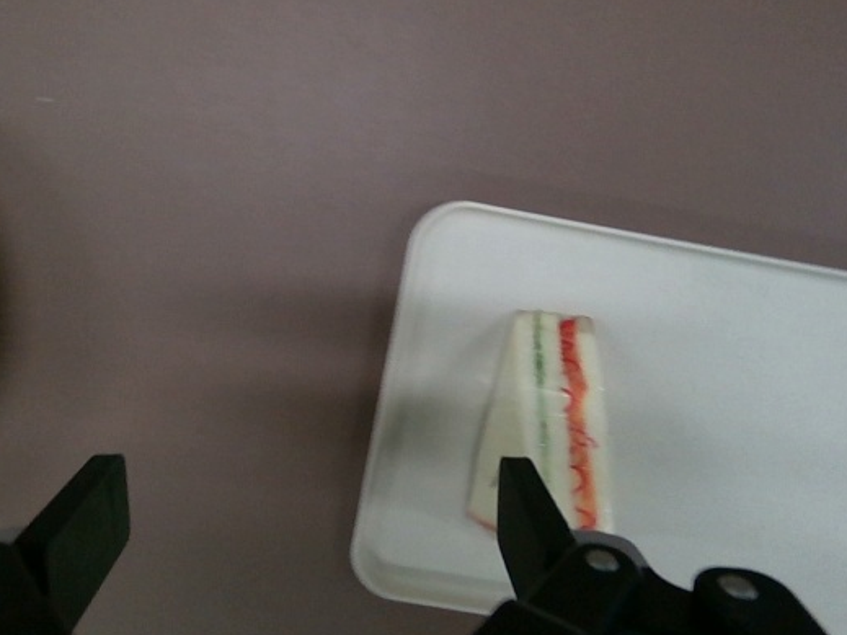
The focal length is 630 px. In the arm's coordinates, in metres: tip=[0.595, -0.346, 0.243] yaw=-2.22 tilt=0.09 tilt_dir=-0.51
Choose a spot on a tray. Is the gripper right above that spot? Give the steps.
Tray: pixel (743, 359)
Where the gripper would land: (348, 313)
Error right in the image: about 0.251 m
Error up in the image: about -0.032 m
Image right, in the arm's axes = (cos(yaw), sin(yaw)) = (cos(-2.22), sin(-2.22)) = (-0.605, -0.797)
Image up, in the arm's axes = (-sin(yaw), cos(yaw)) = (0.797, -0.605)
Move = error right * image right + error up * image up = 0.251 * (-0.605, -0.797) + (-0.032) * (0.797, -0.605) = (-0.177, -0.181) m
New position = tip + move = (0.595, -0.346) + (-0.177, -0.181) = (0.418, -0.527) m
Length of the move = sqrt((-0.177)^2 + (-0.181)^2) = 0.253 m
Lined up (within 0.02 m)? 0.253 >= 0.02, so no
